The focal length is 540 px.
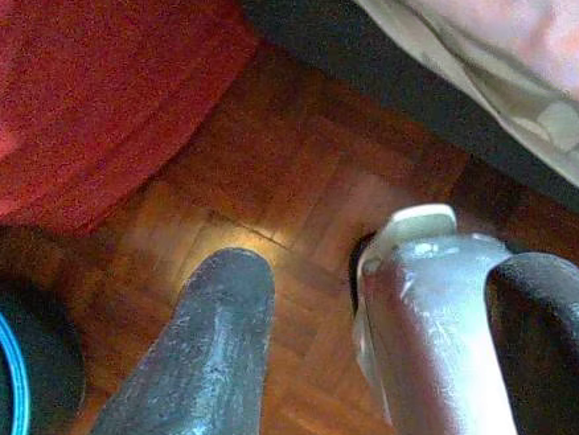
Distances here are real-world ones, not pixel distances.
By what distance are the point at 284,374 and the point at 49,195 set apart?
31.9 cm

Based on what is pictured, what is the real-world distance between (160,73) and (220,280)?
0.440 meters

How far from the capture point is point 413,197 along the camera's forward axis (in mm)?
609

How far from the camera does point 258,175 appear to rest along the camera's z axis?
0.630 m

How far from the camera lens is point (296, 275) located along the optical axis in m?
0.628

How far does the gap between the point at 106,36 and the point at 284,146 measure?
0.251m

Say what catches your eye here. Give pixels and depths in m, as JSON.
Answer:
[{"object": "parquet floor", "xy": [311, 275], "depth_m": 0.626}]

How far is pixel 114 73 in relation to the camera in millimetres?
444

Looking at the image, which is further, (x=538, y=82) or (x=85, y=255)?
(x=85, y=255)

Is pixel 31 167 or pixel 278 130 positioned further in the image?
pixel 278 130

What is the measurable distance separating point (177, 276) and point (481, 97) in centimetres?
42.2

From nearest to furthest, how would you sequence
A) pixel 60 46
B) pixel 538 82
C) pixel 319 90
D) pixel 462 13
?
pixel 462 13, pixel 538 82, pixel 60 46, pixel 319 90

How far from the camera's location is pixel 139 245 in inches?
25.54

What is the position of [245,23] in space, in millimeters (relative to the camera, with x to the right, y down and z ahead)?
(-43, -192, 547)

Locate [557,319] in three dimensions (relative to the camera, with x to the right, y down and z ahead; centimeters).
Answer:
(3.7, 1.4, 7.1)

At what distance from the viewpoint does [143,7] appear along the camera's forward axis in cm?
42.8

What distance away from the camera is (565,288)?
0.077 metres

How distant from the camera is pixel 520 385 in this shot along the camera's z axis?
0.084 m
